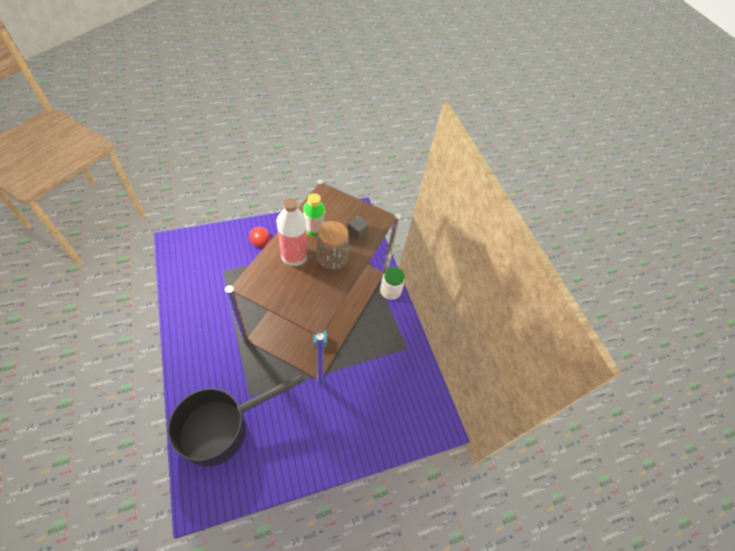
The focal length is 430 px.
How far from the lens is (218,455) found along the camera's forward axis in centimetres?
101.1

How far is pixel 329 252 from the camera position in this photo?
1015 mm

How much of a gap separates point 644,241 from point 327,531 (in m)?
2.280

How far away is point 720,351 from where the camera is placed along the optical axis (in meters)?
2.141

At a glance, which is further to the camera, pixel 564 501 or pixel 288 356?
pixel 564 501

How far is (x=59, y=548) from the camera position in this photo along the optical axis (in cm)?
147.0

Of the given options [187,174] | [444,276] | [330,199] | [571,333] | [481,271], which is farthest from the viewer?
[187,174]

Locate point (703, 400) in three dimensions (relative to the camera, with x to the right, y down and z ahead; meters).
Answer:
(1.540, 0.575, 1.986)

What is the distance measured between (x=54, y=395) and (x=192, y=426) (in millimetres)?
1021

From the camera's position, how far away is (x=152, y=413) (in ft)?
5.698

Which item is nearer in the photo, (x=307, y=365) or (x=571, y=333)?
(x=571, y=333)

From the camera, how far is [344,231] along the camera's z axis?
101.6 cm

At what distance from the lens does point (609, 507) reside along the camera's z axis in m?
1.699

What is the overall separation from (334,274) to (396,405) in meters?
0.418

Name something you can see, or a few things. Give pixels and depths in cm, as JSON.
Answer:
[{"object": "pot", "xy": [214, 423], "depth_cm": 112.9}, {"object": "jar", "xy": [392, 283], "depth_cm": 131.0}, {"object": "bottle", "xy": [292, 233], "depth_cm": 97.2}]

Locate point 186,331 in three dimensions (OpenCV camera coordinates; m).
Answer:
(-0.530, 0.165, 1.266)

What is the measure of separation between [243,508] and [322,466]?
207mm

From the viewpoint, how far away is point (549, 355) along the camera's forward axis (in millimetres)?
1109
